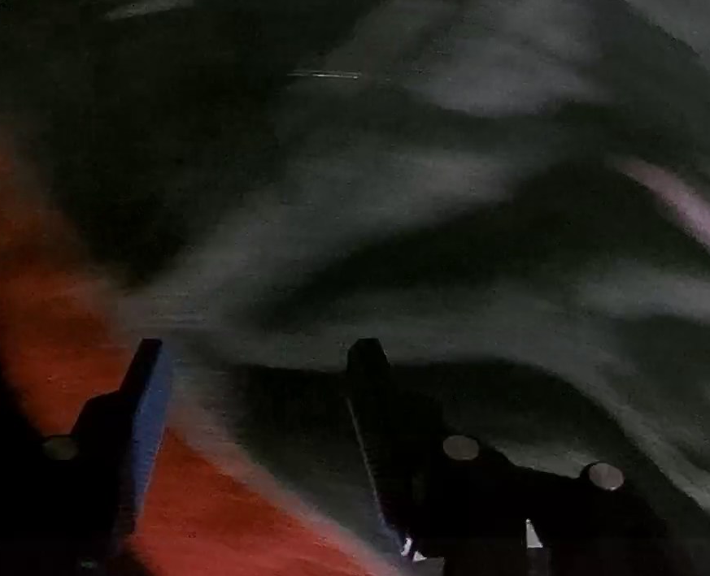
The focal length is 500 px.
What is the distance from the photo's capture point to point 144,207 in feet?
0.547

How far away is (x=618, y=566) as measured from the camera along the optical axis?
0.062m

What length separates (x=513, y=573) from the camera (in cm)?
6.1

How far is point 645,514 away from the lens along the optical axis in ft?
0.235

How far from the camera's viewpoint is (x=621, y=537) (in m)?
0.068

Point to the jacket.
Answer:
(424, 129)

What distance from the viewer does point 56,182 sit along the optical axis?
0.544ft

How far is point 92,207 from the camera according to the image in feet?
0.542

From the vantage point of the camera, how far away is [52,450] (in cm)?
7.3
